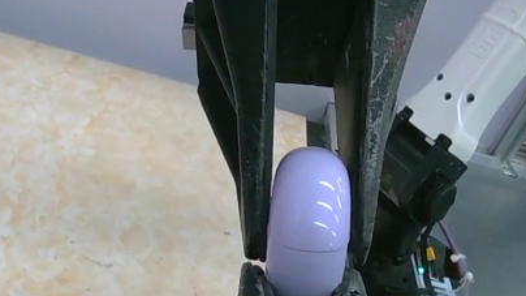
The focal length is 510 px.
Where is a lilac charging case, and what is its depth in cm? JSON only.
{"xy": [307, 243], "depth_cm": 11.9}
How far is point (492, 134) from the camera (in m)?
0.817
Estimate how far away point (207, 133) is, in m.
0.626
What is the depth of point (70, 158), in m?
0.514
